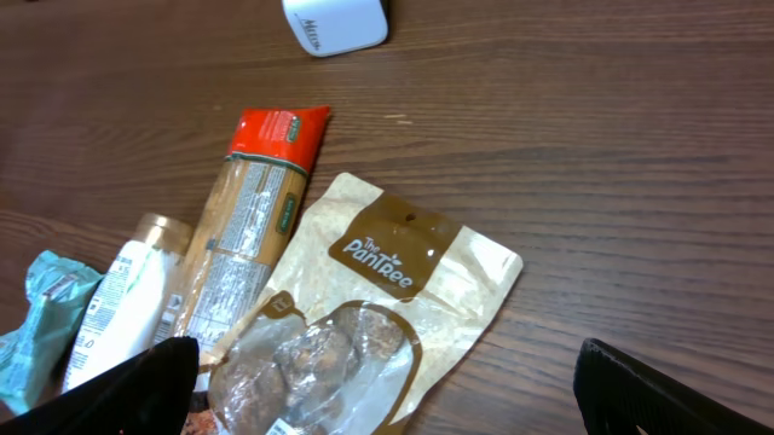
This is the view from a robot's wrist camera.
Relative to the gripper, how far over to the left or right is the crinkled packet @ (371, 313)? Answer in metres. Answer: Left by 0.008 m.
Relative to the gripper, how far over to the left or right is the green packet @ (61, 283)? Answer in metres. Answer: Left by 0.291 m.
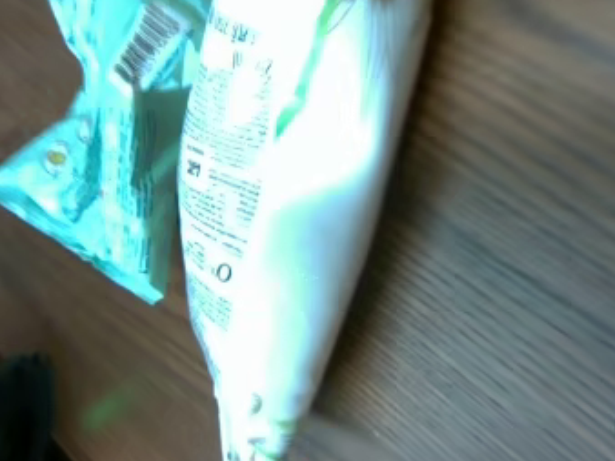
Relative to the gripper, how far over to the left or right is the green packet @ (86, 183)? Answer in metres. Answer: Left by 0.091 m.
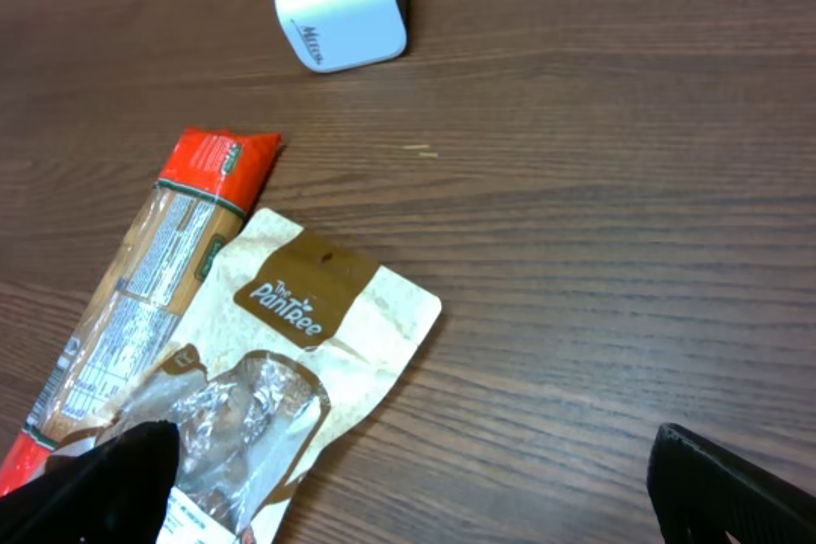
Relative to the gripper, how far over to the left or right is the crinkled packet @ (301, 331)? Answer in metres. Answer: Left by 0.062 m.
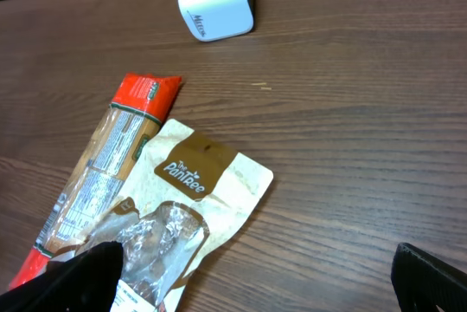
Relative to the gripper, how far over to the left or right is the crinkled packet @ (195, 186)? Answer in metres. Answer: Left by 0.061 m.
